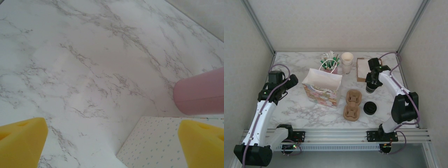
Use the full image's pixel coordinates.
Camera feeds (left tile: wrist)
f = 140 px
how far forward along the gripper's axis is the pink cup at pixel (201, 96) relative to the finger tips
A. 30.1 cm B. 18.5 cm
B
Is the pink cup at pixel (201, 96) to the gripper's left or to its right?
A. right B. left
A
